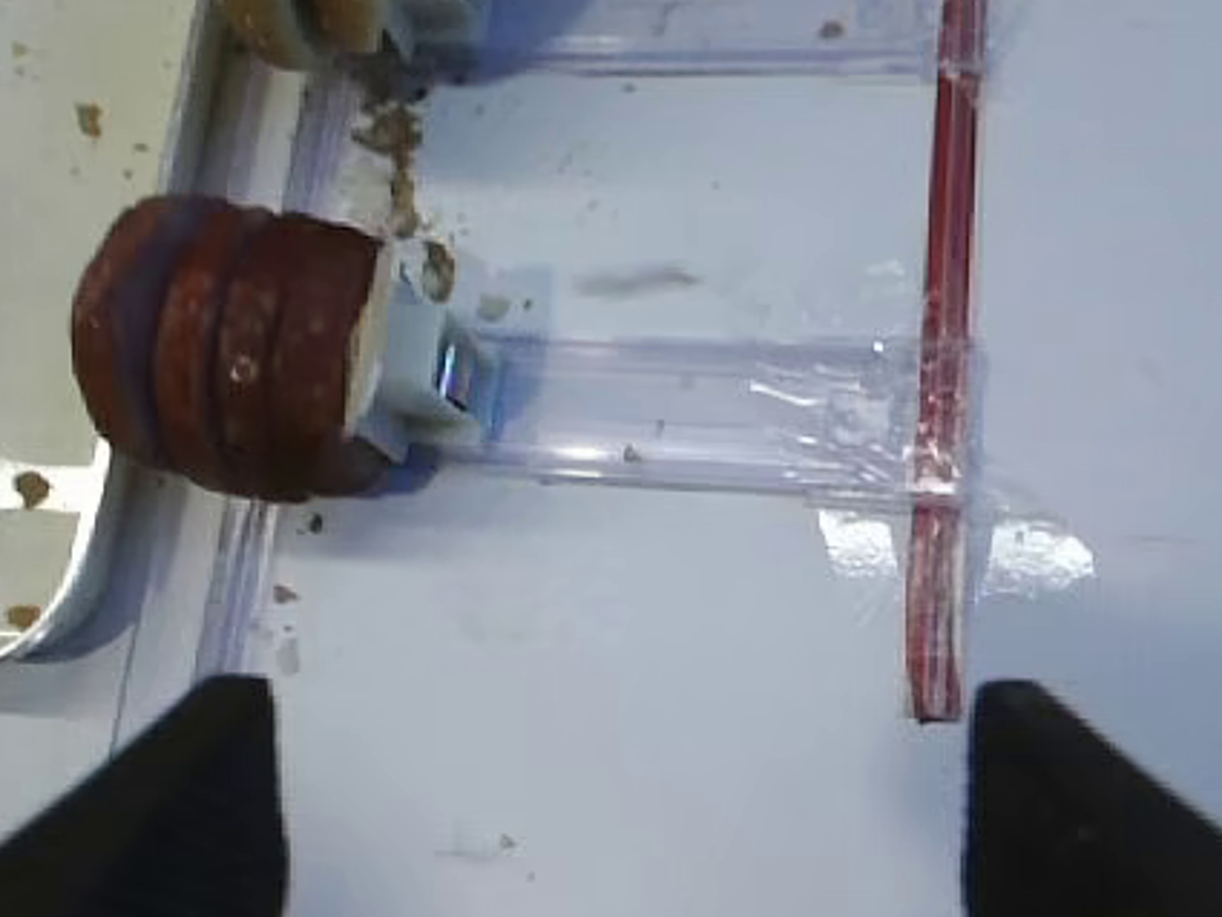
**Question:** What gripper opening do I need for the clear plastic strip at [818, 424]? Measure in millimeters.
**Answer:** Roughly 36 millimeters

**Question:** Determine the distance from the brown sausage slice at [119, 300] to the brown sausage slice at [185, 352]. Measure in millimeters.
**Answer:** Roughly 16 millimeters

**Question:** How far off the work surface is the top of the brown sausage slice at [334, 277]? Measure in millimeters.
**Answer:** Roughly 57 millimeters

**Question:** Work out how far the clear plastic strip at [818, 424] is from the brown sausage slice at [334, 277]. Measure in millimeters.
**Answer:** Roughly 115 millimeters

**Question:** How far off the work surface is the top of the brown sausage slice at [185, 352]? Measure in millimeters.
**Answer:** Roughly 66 millimeters

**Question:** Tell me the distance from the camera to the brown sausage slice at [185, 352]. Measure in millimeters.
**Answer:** Roughly 292 millimeters

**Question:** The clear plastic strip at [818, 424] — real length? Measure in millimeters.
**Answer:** Roughly 103 millimeters

